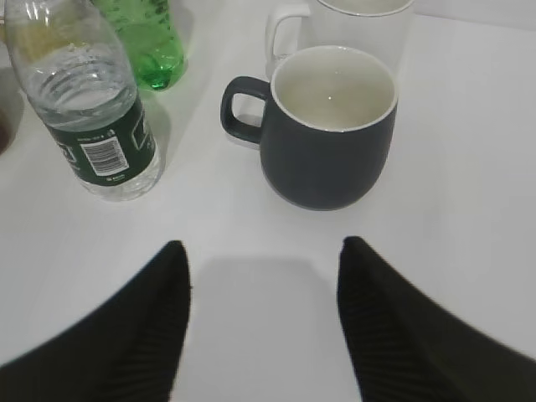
Sweeping the bottle at 69,62 closer to the dark grey mug: fingers go on which side of the bottle at 69,62, right or left, in the camera view? Return JSON.
Answer: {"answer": "left"}
Which direction, right or left, would the dark grey mug need to go to end up on the other side of the bottle at 69,62 as seen by the camera? Return JSON.
Answer: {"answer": "left"}
